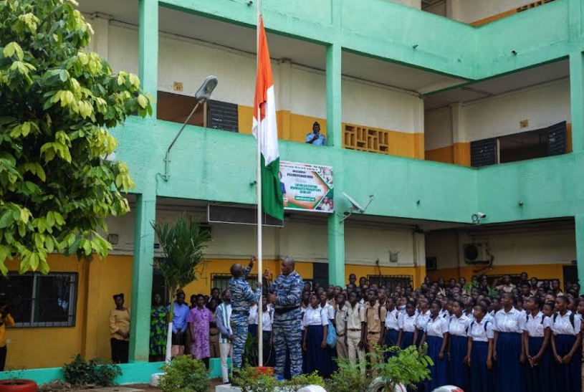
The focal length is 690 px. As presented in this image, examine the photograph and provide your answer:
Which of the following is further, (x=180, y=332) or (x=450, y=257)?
(x=450, y=257)

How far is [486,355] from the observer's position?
374 inches

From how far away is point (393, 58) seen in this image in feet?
50.3

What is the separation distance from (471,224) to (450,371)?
6944 mm

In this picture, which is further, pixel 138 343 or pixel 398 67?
pixel 398 67

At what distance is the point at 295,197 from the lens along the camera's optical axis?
1341 centimetres

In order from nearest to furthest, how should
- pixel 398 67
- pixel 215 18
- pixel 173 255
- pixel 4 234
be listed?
pixel 4 234 < pixel 173 255 < pixel 215 18 < pixel 398 67

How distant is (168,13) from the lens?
13.0 metres

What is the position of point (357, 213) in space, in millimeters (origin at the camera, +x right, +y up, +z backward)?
(1348, -356, -14258)

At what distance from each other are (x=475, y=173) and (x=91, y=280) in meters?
9.10

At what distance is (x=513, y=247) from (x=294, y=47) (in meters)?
7.67

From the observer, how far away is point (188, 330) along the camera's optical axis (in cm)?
1224

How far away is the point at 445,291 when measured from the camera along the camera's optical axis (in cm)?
1325

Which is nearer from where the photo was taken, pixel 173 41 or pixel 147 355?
pixel 147 355

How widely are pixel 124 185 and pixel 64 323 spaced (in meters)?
6.38

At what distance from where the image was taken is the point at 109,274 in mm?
13000

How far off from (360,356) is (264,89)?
15.4 feet

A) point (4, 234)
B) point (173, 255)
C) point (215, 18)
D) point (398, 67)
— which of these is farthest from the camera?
point (398, 67)

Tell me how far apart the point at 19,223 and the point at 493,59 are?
12.7m

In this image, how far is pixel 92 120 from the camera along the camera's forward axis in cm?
687

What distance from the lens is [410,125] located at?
17.8 m

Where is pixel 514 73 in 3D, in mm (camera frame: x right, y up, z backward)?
(5126, 2827, -15914)

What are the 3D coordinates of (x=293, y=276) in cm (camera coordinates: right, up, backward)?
(2, -110, -935)
